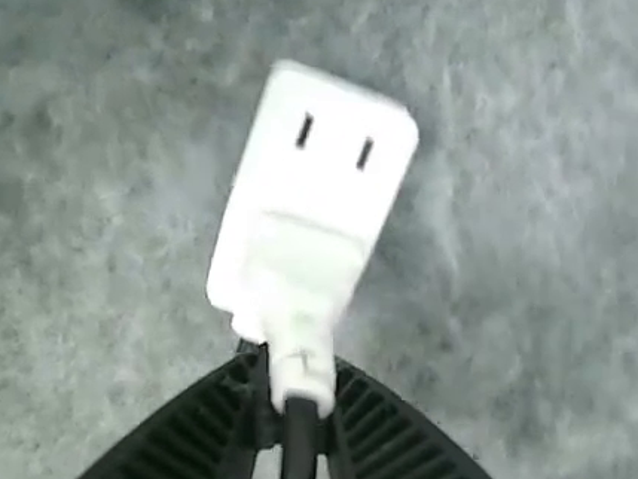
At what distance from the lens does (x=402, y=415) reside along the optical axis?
0.110m

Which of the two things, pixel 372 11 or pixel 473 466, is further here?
pixel 372 11

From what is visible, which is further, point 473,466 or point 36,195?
point 36,195

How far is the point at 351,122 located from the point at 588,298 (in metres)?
0.076

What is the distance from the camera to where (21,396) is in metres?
0.167

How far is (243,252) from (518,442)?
96 millimetres

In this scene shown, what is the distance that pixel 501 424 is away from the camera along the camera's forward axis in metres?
0.172

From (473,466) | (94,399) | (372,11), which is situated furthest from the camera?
(94,399)

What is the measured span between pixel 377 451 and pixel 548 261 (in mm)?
75

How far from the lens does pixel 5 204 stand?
150mm

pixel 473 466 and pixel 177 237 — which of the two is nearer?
pixel 473 466

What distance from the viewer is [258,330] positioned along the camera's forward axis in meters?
0.133

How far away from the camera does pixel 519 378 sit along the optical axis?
0.550 feet

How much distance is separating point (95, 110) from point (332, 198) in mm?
55

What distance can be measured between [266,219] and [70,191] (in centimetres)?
5.0

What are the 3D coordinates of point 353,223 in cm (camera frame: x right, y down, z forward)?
(0.7, -0.3, 13.1)

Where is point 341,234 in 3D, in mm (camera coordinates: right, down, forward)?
(4, -1, 131)

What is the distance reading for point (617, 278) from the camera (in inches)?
6.18

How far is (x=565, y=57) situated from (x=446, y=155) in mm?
31

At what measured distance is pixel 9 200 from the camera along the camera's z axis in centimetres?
15.0

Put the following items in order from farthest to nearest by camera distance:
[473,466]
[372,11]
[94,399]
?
[94,399] > [372,11] > [473,466]

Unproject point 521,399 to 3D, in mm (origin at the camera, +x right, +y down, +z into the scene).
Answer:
(52, 41, 170)

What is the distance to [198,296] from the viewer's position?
15.9cm
